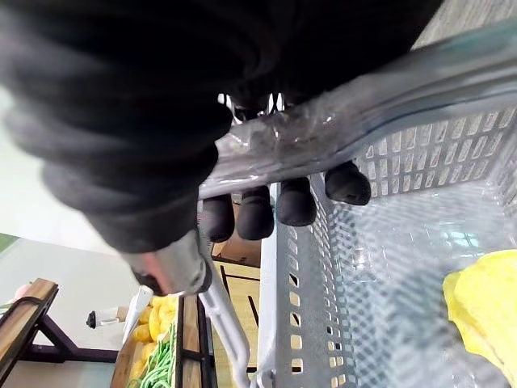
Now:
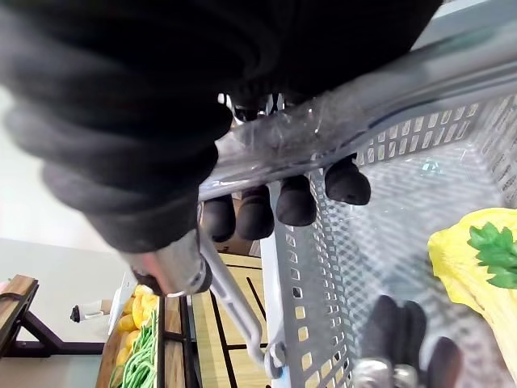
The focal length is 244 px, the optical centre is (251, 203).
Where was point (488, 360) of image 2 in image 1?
out of view
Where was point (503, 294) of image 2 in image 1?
out of view
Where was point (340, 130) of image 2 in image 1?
on the gripper
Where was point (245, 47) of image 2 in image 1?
on the gripper
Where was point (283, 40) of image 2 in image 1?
on the gripper
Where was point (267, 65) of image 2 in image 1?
on the gripper
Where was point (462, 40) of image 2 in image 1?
on the gripper
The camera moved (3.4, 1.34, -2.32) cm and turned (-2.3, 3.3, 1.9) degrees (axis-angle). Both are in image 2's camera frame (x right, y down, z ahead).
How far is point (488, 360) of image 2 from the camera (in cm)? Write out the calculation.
Same point in image 1: out of view, so can't triangulate
Depth ≈ 21.7 cm
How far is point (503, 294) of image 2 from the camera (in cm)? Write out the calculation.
Same point in image 1: out of view, so can't triangulate
Depth ≈ 20.0 cm
